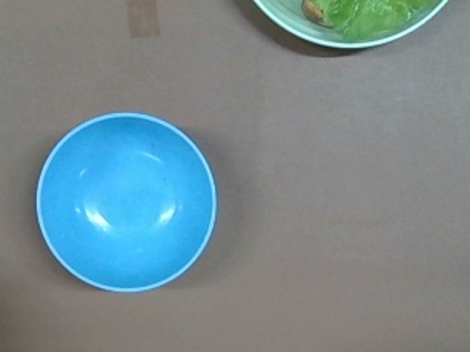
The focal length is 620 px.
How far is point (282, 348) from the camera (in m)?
0.542
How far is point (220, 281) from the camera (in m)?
0.531
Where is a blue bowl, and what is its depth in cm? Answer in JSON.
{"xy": [128, 199], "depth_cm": 50.2}
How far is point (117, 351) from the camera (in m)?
0.539
